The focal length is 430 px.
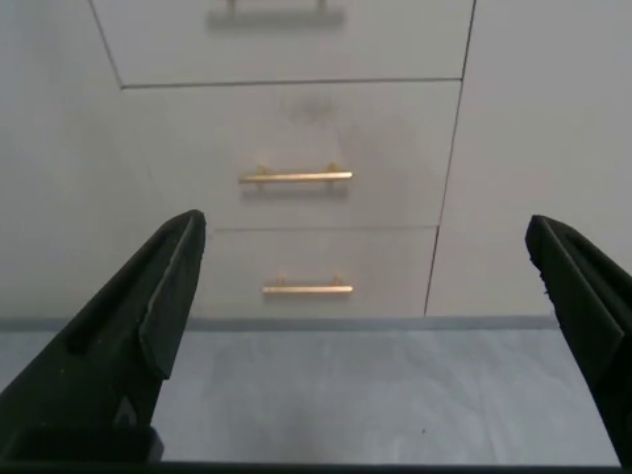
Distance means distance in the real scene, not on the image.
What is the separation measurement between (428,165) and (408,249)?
152mm

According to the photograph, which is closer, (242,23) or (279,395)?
(242,23)

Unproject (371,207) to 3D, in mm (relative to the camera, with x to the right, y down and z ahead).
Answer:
(78, -40, 591)

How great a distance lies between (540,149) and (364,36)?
0.26 metres

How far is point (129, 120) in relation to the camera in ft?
1.69

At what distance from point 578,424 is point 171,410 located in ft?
2.34

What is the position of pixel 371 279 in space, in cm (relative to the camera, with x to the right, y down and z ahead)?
(9.2, 7.0, 69.4)

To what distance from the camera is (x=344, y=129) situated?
0.51 metres

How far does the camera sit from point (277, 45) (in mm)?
447

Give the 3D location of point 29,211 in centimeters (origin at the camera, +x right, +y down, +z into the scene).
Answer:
(-40.4, -3.6, 62.6)

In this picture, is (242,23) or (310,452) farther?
(310,452)

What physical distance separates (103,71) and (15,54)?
8.9cm

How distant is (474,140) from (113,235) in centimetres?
51.7

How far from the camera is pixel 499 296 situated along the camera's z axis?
2.337 feet

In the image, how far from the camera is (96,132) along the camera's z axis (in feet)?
1.72

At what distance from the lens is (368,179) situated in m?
0.56

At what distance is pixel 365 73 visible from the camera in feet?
1.51

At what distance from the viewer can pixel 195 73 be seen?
18.52 inches

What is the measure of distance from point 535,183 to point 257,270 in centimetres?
42.4

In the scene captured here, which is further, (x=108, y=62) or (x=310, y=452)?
(x=310, y=452)

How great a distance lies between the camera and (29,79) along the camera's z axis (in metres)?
0.49
